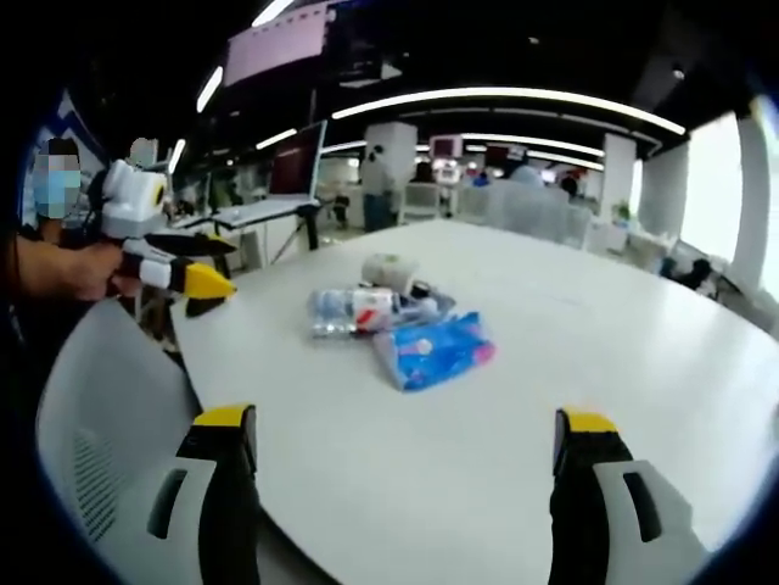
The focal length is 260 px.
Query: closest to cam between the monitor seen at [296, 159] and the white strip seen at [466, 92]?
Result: the monitor
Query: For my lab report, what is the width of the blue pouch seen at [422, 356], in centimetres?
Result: 7.0cm
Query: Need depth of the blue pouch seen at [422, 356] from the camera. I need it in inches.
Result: 11.6in
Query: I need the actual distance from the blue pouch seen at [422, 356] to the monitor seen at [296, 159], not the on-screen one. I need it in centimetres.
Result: 72.8cm
